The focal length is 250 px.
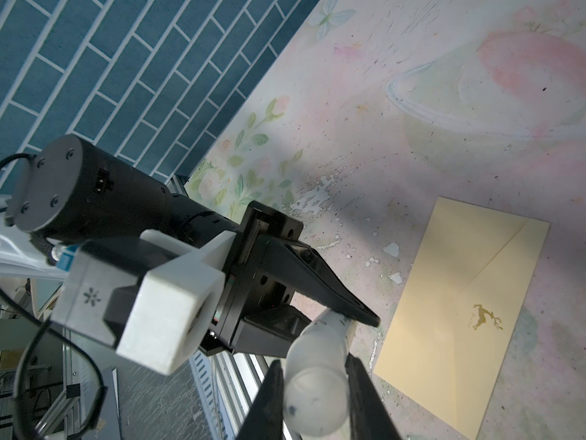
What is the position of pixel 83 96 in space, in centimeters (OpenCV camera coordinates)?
(-39.6, -22.0, 51.9)

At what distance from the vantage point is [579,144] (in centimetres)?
24.3

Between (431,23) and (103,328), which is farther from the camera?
(431,23)

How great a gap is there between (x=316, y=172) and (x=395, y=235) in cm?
17.3

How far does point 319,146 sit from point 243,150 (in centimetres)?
19.9

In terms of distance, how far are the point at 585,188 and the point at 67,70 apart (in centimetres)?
77.4

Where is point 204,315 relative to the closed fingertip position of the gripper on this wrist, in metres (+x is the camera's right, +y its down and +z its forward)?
(-0.042, -0.018, 0.010)

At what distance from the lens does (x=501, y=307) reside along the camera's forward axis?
239mm

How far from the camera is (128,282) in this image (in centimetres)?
8.9

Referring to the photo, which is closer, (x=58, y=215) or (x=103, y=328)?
(x=103, y=328)

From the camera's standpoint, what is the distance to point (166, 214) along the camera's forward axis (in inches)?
7.62

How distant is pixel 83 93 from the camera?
517 millimetres

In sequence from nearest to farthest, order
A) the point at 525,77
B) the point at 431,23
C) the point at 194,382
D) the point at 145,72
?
the point at 525,77, the point at 431,23, the point at 194,382, the point at 145,72

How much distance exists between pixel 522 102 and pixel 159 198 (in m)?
0.404

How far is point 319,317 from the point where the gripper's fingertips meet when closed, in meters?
0.046

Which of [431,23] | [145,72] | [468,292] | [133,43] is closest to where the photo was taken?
[468,292]

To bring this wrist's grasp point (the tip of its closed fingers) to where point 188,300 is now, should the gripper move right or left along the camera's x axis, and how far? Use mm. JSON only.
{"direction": "left", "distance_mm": 43}

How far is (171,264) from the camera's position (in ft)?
0.328

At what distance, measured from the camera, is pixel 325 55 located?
50.5 cm

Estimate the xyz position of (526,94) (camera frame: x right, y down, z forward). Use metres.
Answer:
(0.284, -0.143, 0.285)

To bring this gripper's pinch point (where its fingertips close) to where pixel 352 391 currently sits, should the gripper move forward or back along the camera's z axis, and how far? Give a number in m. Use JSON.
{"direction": "back", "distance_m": 0.017}

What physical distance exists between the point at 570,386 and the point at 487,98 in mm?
308

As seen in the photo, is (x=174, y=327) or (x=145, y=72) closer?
(x=174, y=327)

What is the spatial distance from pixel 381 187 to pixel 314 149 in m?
0.150

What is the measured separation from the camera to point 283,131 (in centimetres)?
50.9

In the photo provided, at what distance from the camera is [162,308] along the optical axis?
0.290 ft

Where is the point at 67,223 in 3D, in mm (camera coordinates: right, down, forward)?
(-122, 2, 147)
